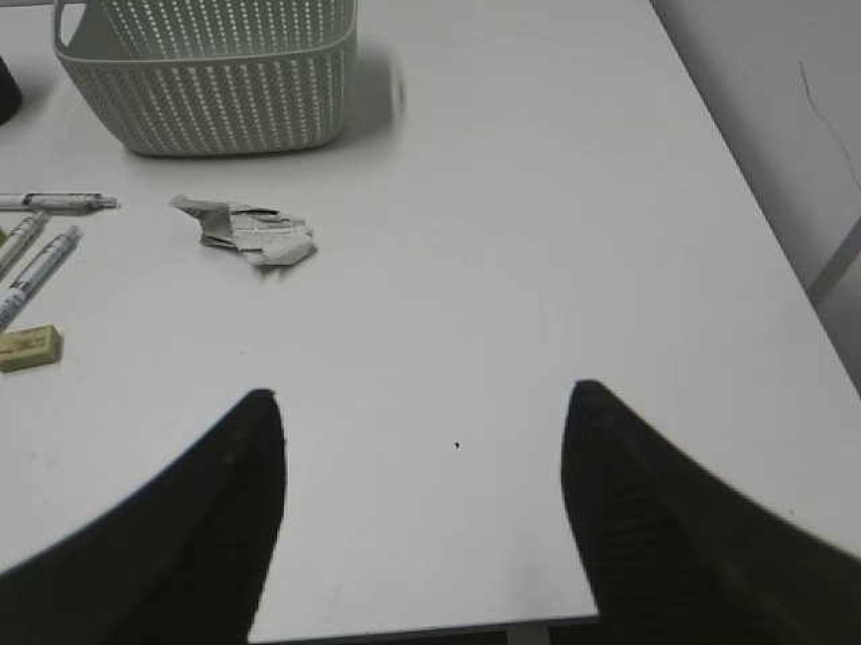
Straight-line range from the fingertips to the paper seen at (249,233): 0.355m.
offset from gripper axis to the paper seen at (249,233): Left: 0.114m and down: 0.073m.
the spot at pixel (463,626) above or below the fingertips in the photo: Below.
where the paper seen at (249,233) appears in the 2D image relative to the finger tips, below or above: Above.
